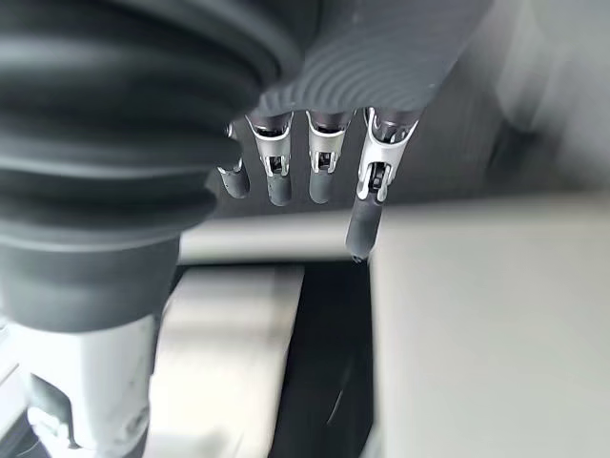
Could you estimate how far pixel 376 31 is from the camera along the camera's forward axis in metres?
0.068

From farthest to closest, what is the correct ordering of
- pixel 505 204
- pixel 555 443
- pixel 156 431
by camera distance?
pixel 505 204
pixel 156 431
pixel 555 443

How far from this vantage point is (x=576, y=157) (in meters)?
0.591

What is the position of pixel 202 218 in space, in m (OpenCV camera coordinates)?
(-0.020, -0.006, 0.069)

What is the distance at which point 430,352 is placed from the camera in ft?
1.596

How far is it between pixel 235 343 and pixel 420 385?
1.009 ft

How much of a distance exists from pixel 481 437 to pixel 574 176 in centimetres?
56.0

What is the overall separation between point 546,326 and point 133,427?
62.6cm

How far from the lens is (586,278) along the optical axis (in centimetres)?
55.6

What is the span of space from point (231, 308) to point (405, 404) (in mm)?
348

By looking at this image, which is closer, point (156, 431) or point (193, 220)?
point (193, 220)

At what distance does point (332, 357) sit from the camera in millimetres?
500

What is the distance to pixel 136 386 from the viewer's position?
71 mm

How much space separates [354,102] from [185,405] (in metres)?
0.518

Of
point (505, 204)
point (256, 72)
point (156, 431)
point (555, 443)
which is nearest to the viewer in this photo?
point (256, 72)

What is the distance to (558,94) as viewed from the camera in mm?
534

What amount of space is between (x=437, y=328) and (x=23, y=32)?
58.3cm

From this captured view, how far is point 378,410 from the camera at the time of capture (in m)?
0.428

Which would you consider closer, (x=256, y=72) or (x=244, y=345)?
(x=256, y=72)

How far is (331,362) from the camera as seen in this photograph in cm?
49.5

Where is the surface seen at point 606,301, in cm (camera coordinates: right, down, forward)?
(54.4, 9.5, 51.2)

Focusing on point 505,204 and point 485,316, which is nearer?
point 485,316

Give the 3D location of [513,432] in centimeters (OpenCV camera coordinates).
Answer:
(28.6, 23.9, 38.6)
